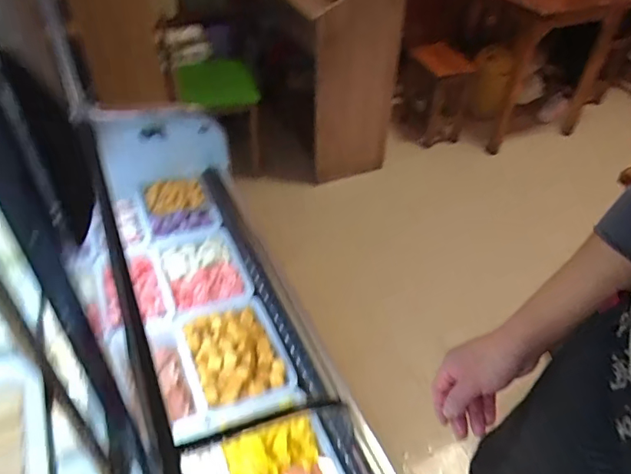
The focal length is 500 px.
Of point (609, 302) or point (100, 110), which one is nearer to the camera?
point (609, 302)

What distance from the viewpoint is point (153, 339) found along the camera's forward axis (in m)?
1.04

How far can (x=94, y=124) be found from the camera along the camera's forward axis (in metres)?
1.19

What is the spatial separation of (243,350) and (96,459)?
1.419ft

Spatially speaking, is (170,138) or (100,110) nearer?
(100,110)

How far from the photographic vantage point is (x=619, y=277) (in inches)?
19.81

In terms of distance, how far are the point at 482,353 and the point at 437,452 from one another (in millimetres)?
1081

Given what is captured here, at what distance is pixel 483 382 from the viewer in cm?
54.8

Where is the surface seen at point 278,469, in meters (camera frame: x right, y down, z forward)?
(-0.062, 0.384, 0.826)

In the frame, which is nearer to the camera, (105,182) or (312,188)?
(105,182)

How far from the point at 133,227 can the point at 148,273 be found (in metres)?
0.21

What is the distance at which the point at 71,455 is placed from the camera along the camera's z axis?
0.58 metres

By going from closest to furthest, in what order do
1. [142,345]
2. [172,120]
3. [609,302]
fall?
1. [609,302]
2. [142,345]
3. [172,120]

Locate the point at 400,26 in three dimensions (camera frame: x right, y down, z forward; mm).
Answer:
(425, -1056, 2517)

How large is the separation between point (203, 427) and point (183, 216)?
0.59m

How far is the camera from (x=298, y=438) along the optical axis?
2.815 feet

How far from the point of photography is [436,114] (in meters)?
2.72

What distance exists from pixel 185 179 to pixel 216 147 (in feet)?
0.41

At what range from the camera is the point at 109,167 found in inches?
50.37

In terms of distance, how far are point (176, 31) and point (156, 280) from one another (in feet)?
5.12

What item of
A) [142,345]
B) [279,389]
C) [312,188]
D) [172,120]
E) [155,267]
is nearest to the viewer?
[279,389]

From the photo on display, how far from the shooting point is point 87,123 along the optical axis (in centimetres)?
117.9

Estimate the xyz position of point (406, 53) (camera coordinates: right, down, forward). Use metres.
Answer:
(0.486, -0.982, 2.683)
